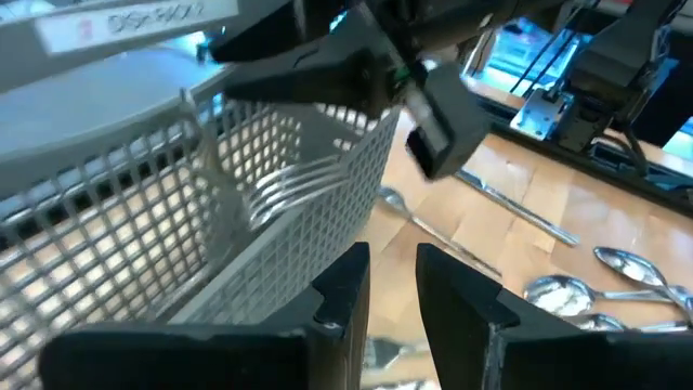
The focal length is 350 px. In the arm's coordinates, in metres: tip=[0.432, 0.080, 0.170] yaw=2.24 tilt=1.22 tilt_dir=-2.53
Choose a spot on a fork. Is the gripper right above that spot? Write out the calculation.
Fork: pixel (293, 187)
Going straight down, the gripper lands: below the picture
Error right in the picture ~ -0.035 m
Error up in the picture ~ 0.081 m
Picture right, in the arm's axes = (cos(yaw), sin(yaw)) = (cos(2.24), sin(2.24)) = (-0.620, 0.784)
Picture up, in the arm's axes = (-sin(yaw), cos(yaw)) = (-0.784, -0.620)
Move = error right * picture right + error up * picture up = -0.035 * (-0.620, 0.784) + 0.081 * (-0.784, -0.620) = (-0.042, -0.078) m
New position = tip + move = (0.432, 0.080) + (-0.042, -0.078) = (0.390, 0.002) m
Distance to move = sqrt((-0.042)**2 + (-0.078)**2) = 0.089 m
Lined up (within 0.02 m)? 0.089 >= 0.02, so no
